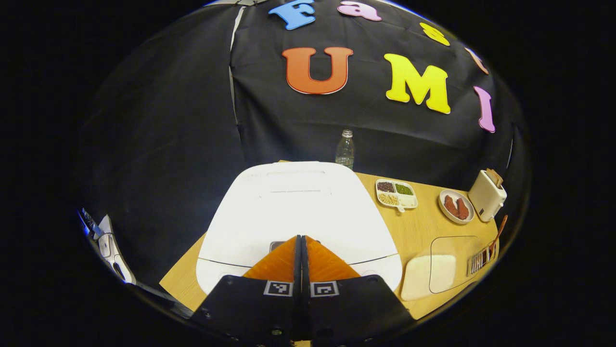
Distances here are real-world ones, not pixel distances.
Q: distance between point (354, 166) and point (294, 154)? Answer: 29.0 cm
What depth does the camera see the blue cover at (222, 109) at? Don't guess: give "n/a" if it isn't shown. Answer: n/a
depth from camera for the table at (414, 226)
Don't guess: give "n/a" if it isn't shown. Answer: 33.2 cm
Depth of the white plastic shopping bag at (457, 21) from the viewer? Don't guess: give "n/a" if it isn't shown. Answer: n/a
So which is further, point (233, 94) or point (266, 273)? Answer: Point (233, 94)
